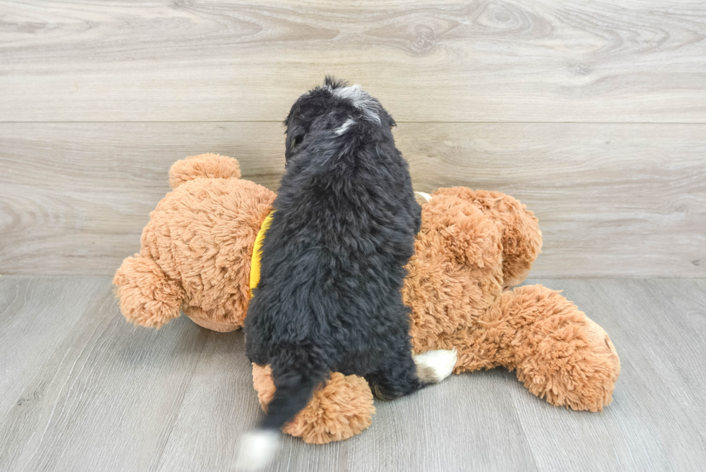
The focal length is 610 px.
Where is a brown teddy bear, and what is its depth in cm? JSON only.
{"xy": [434, 291], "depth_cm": 64.3}
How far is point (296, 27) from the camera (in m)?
0.727
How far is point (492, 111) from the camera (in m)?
0.766
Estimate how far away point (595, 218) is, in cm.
83.0
